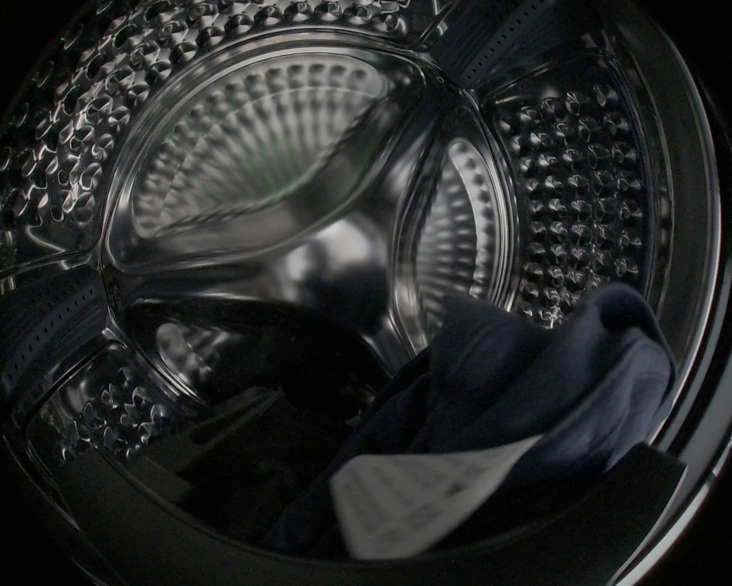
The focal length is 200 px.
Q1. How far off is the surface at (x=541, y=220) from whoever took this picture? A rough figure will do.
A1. ~18 cm

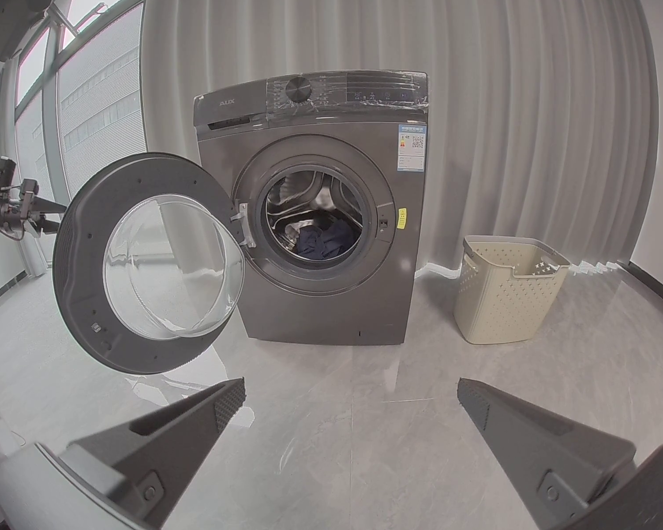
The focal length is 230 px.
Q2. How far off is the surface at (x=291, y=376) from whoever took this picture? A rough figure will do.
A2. ~71 cm

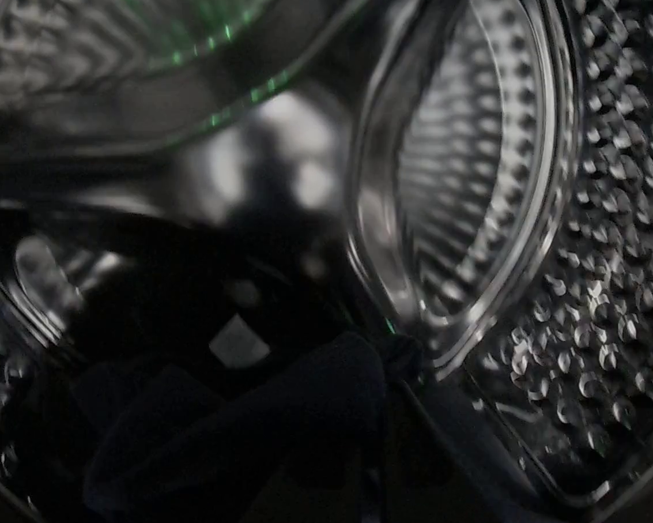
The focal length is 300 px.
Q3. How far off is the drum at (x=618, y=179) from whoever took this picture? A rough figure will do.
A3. ~16 cm

